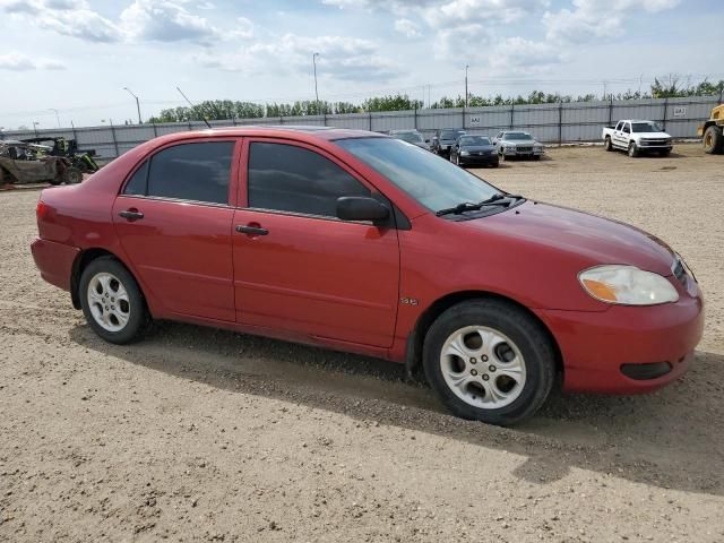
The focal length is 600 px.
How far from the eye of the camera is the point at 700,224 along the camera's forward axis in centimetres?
912

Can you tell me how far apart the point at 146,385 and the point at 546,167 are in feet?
70.9

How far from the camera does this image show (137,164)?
4.49 meters

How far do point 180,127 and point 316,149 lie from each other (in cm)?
4091

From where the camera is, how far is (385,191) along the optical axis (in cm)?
353

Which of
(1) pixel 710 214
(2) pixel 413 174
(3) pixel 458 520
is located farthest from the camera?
(1) pixel 710 214

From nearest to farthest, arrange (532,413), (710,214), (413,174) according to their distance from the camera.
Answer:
(532,413)
(413,174)
(710,214)

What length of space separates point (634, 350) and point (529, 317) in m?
0.53

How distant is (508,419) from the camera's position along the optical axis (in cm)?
328

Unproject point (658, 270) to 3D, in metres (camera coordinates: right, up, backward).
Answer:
(1.60, 0.00, -3.23)

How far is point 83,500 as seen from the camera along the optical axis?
109 inches

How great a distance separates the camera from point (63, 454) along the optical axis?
125 inches

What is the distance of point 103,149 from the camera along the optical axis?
41.0m

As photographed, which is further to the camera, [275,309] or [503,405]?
[275,309]

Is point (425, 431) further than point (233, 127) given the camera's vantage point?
No

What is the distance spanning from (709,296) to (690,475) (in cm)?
314

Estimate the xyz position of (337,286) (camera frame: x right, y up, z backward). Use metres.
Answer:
(-0.15, -0.09, -3.60)

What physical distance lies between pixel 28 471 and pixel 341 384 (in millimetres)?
1827

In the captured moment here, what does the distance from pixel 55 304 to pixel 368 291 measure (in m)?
3.82

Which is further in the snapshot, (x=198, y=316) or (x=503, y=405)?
(x=198, y=316)

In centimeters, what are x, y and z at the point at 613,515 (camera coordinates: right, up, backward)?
(108, -105, -258)

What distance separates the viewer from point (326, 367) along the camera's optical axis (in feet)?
13.9

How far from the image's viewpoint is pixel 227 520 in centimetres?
260
